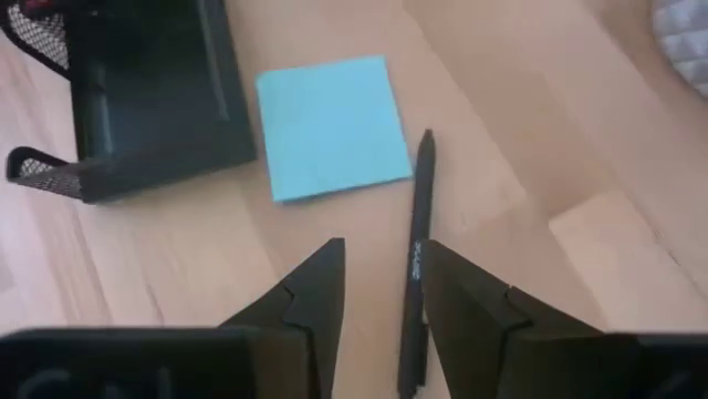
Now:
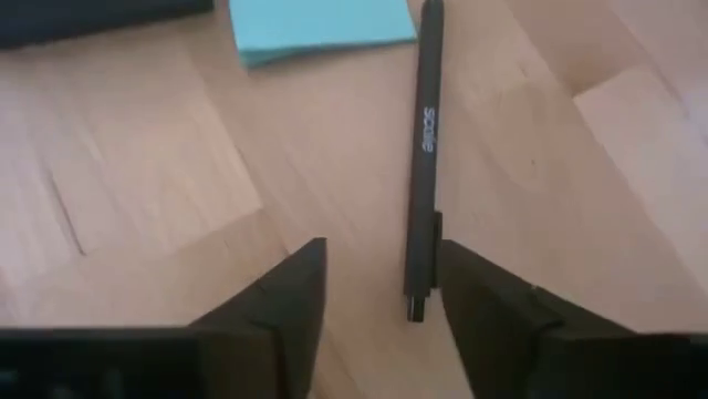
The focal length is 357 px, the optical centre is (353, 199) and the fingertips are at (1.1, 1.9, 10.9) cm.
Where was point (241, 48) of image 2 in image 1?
[277, 195]
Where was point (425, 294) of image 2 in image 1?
[413, 392]
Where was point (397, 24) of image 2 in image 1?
[396, 167]
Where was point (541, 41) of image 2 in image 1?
[522, 170]
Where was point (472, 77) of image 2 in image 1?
[459, 207]
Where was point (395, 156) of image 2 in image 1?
[392, 277]
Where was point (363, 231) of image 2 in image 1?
[366, 334]
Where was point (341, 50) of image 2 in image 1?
[352, 188]
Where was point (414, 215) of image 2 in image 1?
[405, 327]
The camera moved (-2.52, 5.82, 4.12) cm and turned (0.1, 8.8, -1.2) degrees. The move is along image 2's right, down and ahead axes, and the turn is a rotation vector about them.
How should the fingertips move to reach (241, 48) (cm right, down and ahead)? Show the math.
Same point in image 1: (277, 195)
Lens distortion: small
With the camera's turn undone = (277, 195) rotated by (-0.1, -8.8, 1.2) degrees = (217, 193)
Disparity in y = 193 − 48 = 145 px
Pixels from centre = 193 − 199 = -6 px
Depth = (focal length × move down − pixels from centre × move ahead) ÷ disparity = (357 × 5.82 − (-6) × 4.12) ÷ 145 = (2077.74 − (-24.72)) ÷ 145 = 2102.46 ÷ 145 = 14.5 cm
Right of the camera = (x − centre x) × depth ÷ focal length = (241 − 353) × 14.5 ÷ 357 = -4.5 cm
Down from the camera = (y − centre y) × depth ÷ focal length = (48 − 199) × 14.5 ÷ 357 = -6.1 cm
From the fingertips = (right, down, depth) − fingertips = (-4.5, -6.1, 14.5) − (1.1, 1.9, 10.9) = (-5.6, -8.0, 3.6) cm
Between the fingers? no
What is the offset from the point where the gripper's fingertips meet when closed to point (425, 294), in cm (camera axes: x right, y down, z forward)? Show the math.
Same point in image 1: (413, 392)
Lens distortion: small
With the camera's turn undone = (413, 392) rotated by (-0.1, -8.8, 1.2) degrees = (354, 391)
Disparity in y = 391 − 294 = 97 px
Pixels from centre = 391 − 199 = 192 px
Depth = (focal length × move down − pixels from centre × move ahead) ÷ disparity = (357 × 5.82 − 192 × 4.12) ÷ 97 = (2077.74 − 791.04) ÷ 97 = 1286.7 ÷ 97 = 13.3 cm
Right of the camera = (x − centre x) × depth ÷ focal length = (425 − 353) × 13.3 ÷ 357 = 2.7 cm
Down from the camera = (y − centre y) × depth ÷ focal length = (294 − 199) × 13.3 ÷ 357 = 3.5 cm
From the fingertips = (right, down, depth) − fingertips = (2.7, 3.5, 13.3) − (1.1, 1.9, 10.9) = (1.6, 1.6, 2.4) cm
Between the fingers? no
